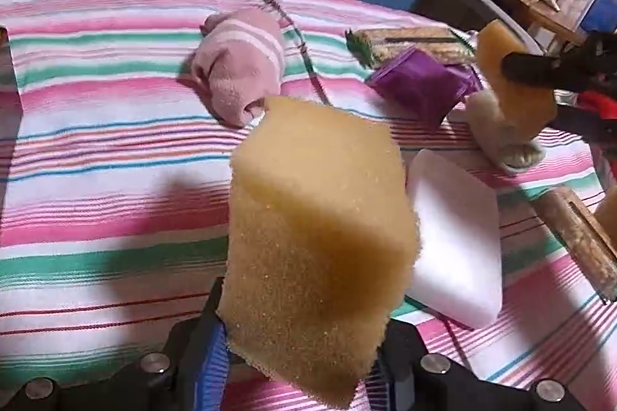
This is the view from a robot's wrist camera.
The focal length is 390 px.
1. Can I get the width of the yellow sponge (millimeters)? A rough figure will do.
39
